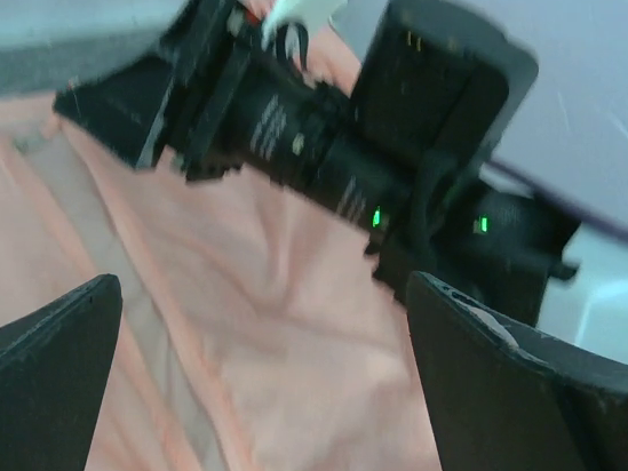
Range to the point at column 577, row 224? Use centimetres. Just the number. 23.5
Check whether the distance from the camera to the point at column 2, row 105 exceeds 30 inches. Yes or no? no
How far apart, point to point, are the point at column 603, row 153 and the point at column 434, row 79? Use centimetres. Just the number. 41.0
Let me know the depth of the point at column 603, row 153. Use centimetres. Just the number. 53.2
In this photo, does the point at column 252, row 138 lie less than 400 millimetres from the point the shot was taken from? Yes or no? yes
